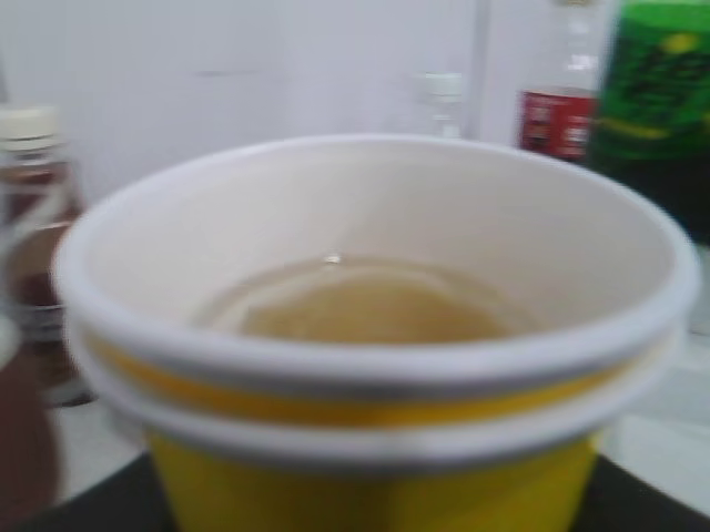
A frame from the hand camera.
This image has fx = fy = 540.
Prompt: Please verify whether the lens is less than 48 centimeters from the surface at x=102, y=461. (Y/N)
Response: Y.

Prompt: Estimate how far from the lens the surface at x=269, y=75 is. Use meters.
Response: 0.423 meters.

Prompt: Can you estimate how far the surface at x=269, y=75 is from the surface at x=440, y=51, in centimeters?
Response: 15.8 centimeters.

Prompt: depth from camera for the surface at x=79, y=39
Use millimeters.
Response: 360 millimeters.

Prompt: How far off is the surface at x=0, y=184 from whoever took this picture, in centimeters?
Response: 27.5 centimeters.

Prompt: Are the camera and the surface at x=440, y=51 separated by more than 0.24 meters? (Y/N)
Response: Y.

